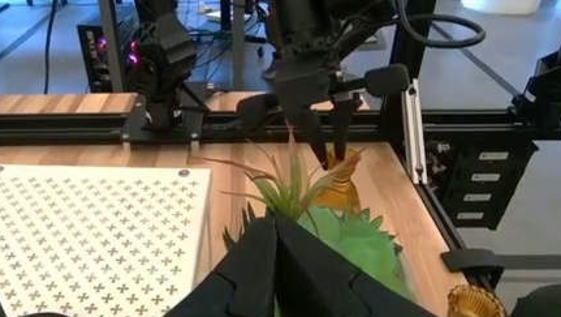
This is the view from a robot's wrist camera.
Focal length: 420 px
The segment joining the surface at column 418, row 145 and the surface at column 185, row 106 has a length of thirty-eight centimetres.
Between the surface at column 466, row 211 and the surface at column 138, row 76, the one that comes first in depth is the surface at column 138, row 76.
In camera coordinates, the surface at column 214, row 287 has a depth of seven centimetres.
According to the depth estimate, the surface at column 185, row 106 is seventy-two centimetres from the camera.
